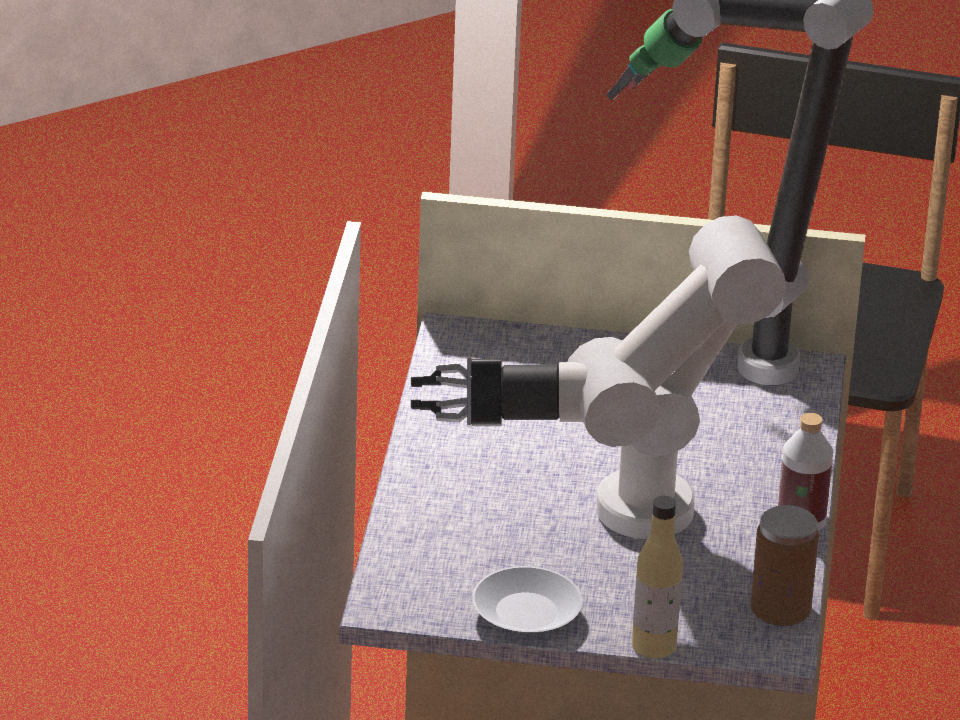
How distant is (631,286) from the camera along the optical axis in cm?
574.5

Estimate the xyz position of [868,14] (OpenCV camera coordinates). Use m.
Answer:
(0.536, -0.477, 5.356)

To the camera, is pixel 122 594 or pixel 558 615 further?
pixel 122 594

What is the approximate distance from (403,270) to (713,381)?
1962mm

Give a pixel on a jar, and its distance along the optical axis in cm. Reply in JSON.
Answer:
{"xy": [784, 565], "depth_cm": 513.2}

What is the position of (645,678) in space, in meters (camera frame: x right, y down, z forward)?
(0.262, 0.504, 6.135)

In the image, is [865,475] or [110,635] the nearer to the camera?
[110,635]

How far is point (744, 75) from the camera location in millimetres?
6621

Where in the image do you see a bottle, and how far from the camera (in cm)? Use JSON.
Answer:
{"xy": [658, 585], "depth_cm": 506.0}

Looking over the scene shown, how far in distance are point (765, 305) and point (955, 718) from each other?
1491 millimetres

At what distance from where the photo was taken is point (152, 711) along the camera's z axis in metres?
6.40

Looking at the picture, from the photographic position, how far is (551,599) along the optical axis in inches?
205.42

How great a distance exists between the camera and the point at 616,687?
6152 millimetres

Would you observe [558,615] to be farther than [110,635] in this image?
No

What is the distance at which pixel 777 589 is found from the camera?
515.5 cm

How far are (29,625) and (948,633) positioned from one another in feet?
5.15

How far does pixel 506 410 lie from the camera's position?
16.942 feet

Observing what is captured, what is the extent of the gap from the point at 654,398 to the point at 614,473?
0.30 m

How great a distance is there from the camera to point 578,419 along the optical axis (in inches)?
203.70
